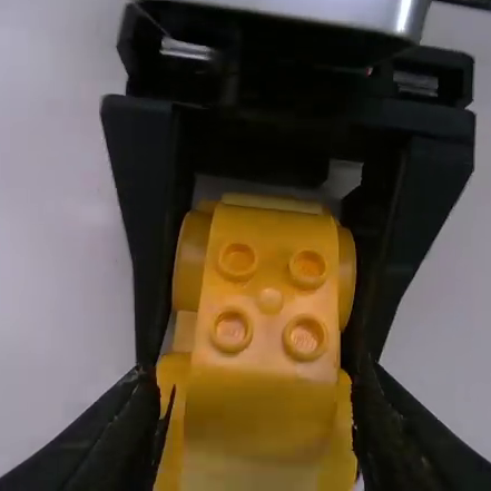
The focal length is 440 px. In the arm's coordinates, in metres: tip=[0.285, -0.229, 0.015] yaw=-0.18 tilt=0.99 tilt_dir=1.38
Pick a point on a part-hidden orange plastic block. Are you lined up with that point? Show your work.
Part-hidden orange plastic block: pixel (265, 278)
Where the gripper would land if it went straight down: (253, 385)
Gap right in the picture ≈ 0.003 m
Gap up in the picture ≈ 0.024 m
Picture right, in the arm's axes = (cos(yaw), sin(yaw)) = (cos(-0.18), sin(-0.18)) = (0.984, -0.179)
Picture up, in the arm's axes = (-sin(yaw), cos(yaw)) = (0.179, 0.984)
Move = gap right * picture right + gap up * picture up = 0.003 * (0.984, -0.179) + 0.024 * (0.179, 0.984) = (0.007, 0.023) m
New position = tip + move = (0.285, -0.229) + (0.007, 0.023) = (0.292, -0.206) m
Length of the move = sqrt(0.007^2 + 0.023^2) = 0.024 m
Lined up (within 0.02 m)? 0.024 >= 0.02, so no
